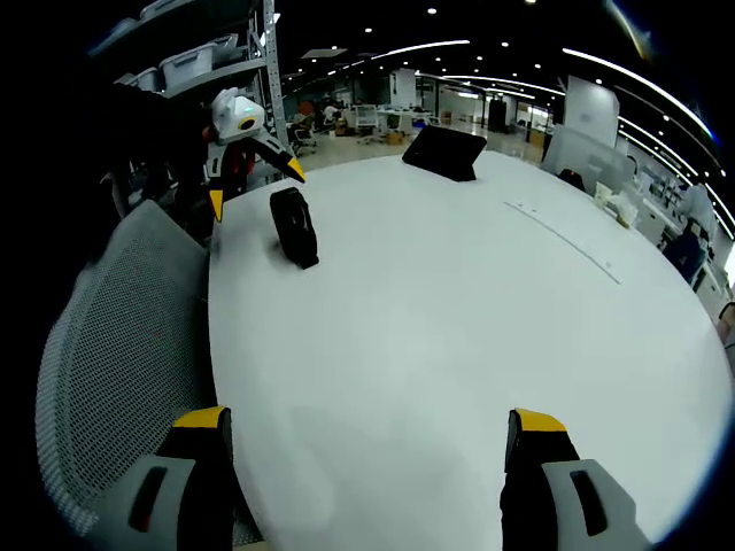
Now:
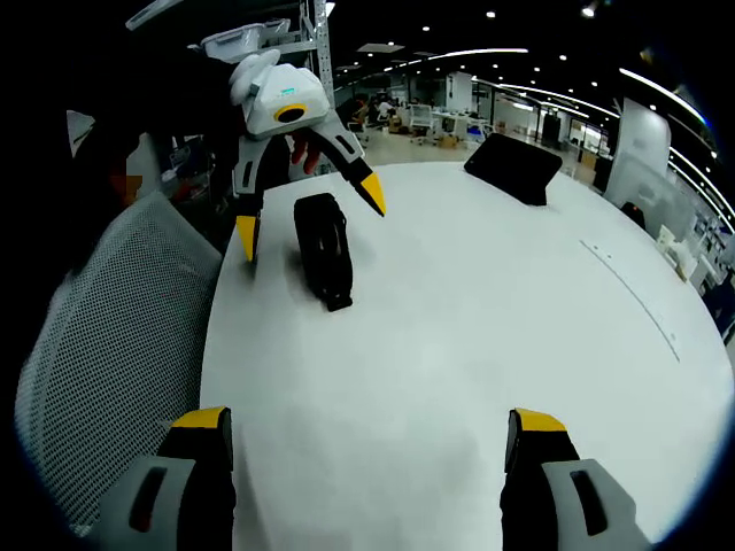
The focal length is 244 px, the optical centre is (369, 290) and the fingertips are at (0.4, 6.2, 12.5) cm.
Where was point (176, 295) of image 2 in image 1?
[174, 288]
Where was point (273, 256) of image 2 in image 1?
[253, 243]
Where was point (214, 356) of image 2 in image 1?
[216, 340]
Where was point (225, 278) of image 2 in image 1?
[215, 263]
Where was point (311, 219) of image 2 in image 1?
[285, 205]
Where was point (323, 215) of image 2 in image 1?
[293, 201]
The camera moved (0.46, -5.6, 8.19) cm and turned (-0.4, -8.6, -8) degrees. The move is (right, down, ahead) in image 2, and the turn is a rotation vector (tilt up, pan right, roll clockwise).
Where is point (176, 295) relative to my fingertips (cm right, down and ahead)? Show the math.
Match in image 1: (174, 288)
Lens distortion: noticeable, but triangulation still works here
Corrected for the turn = (174, 288) rotated by (0.4, 8.6, 8) degrees = (230, 264)
Disparity in x = 230 - 176 = 54 px
Pixels from centre = 230 - 369 = -139 px
Depth = (focal length · move right - pixels from centre · move ahead) / disparity = (244 · 0.46 - (-139) · 8.19) / 54 = (112.24 - (-1138.41)) / 54 = 1250.65 / 54 = 23.2 cm
Right of the camera ≈ -23.9 cm
Down from the camera ≈ 0.6 cm
Offset = (right, down, depth) - fingertips = (-23.9, 0.6, 23.2) - (0.4, 6.2, 12.5) = (-24.3, -5.6, 10.7) cm
Would closing now pinch that exact spot? no
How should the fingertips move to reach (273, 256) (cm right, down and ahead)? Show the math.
Match in image 1: (253, 243)
Lens distortion: too large to triangulate
Depth by eye ≈ 31.1 cm
Right of the camera ≈ -13.0 cm
Down from the camera ≈ -4.6 cm
Offset = (right, down, depth) - fingertips = (-13.0, -4.6, 31.1) - (0.4, 6.2, 12.5) = (-13.4, -10.8, 18.6) cm
Would closing now pinch that exact spot? no
